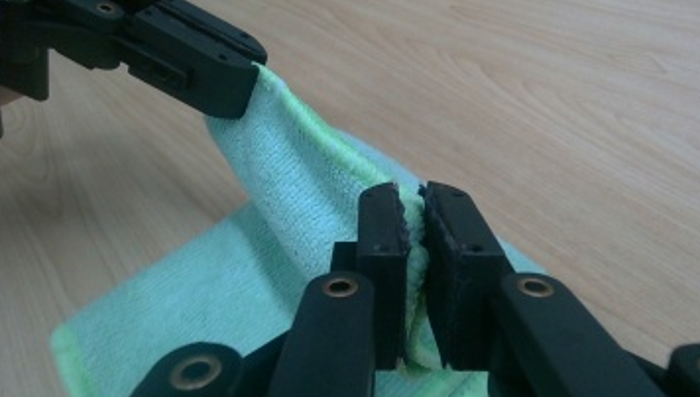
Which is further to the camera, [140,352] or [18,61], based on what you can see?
[140,352]

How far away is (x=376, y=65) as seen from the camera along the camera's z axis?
0.912 feet

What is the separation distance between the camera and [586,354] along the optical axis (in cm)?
5.3

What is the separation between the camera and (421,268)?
0.091 meters

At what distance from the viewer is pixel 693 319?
13.5cm

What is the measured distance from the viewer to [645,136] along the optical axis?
192mm

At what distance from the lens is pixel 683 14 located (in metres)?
0.254

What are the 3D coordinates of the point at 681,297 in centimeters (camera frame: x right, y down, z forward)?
(11.5, 3.4, 14.0)

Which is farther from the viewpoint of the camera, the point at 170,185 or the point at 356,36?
the point at 356,36

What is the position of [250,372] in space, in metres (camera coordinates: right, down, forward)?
(-0.013, 0.024, 0.059)

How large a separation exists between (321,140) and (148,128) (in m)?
0.200

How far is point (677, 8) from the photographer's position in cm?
26.0

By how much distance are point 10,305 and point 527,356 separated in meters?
0.226

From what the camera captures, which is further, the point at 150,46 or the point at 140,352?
the point at 140,352

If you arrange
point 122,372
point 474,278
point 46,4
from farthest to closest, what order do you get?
1. point 122,372
2. point 46,4
3. point 474,278

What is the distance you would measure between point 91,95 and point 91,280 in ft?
0.600

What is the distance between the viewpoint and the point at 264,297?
0.566 feet

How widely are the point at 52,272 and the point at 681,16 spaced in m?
0.381

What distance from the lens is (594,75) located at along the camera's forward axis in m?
0.230

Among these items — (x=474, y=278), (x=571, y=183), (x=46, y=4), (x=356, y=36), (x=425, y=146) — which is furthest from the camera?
(x=356, y=36)

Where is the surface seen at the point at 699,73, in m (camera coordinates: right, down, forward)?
(0.186, -0.067, 0.215)

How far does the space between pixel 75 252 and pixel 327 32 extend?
0.725 feet

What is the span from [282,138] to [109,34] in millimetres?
59
